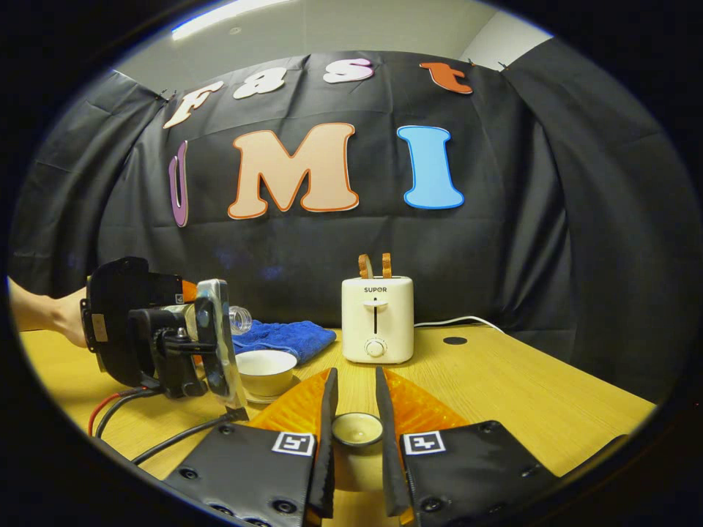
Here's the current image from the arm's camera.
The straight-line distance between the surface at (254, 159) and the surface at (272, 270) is 38.3 cm.
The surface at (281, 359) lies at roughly 28.7 cm from the camera.
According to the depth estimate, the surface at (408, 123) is 58.5 cm from the camera.
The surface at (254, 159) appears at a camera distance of 59.2 cm.
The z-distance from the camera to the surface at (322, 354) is 44.8 cm.
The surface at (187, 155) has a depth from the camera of 61.4 cm.
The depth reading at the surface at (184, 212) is 58.4 cm.
